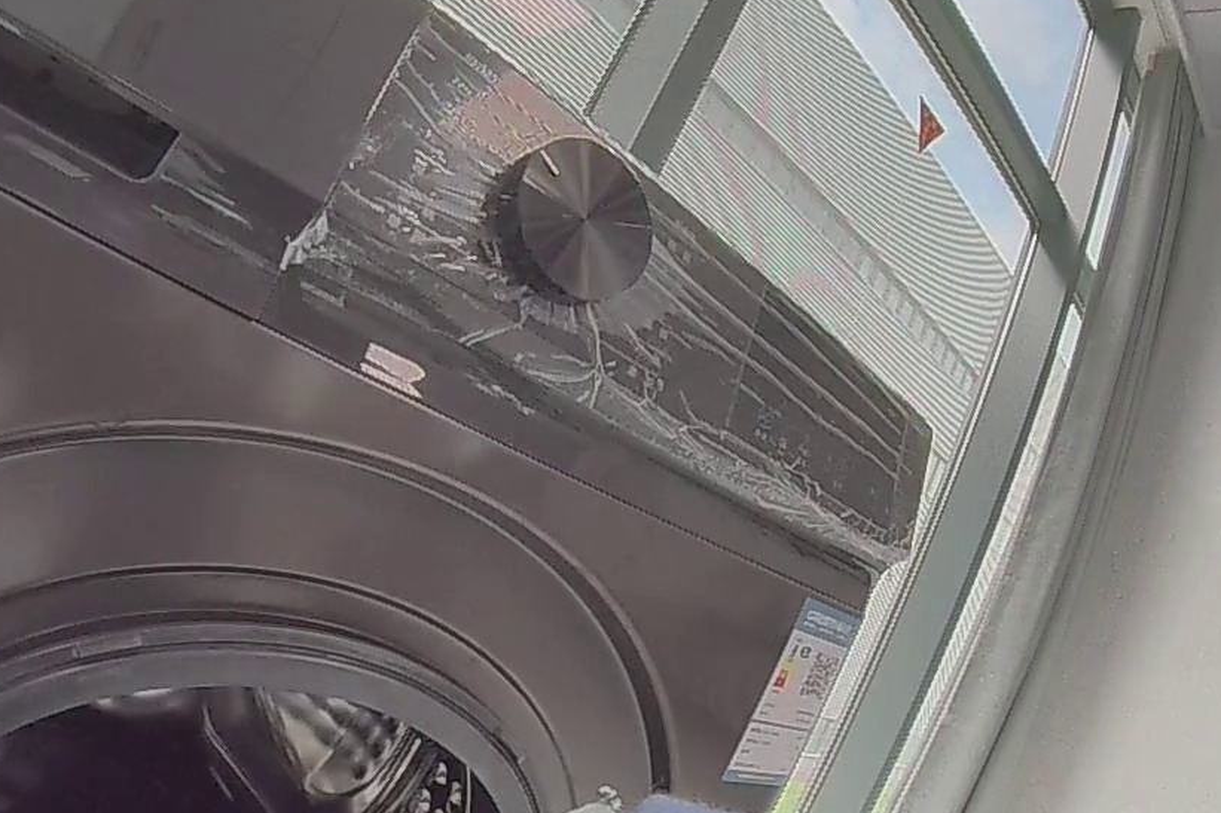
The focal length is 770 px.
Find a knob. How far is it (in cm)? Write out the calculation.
Pixel: (577, 207)
Opposite edges: (543, 145), (620, 291)
Span in pixels = √((620 − 543)² + (291 − 145)²) = 165 px
True span ≈ 5.9 cm
Depth = focal length × true span ÷ span in pixels = 770 × 5.9 ÷ 165 = 27.5 cm
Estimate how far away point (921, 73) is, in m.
1.649
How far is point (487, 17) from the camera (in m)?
1.049
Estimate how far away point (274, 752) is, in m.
0.526
